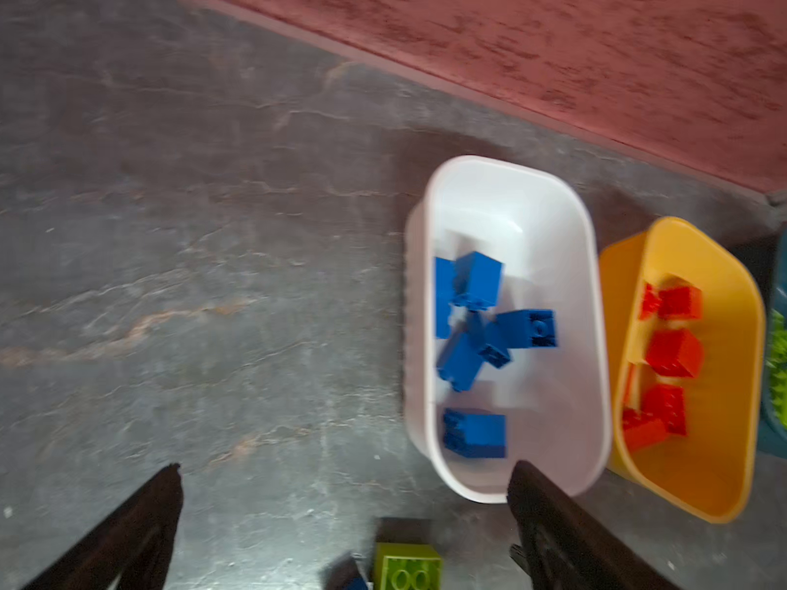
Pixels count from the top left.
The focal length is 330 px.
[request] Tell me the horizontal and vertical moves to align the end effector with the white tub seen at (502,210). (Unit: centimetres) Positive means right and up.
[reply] [+16.1, +0.7]
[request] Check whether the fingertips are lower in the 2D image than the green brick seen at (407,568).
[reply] no
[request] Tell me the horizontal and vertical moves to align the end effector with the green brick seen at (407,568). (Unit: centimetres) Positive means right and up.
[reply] [+4.8, -20.2]
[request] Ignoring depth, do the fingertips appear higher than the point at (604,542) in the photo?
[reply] yes
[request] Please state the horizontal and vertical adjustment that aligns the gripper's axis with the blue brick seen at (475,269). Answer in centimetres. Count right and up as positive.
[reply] [+11.7, -2.6]
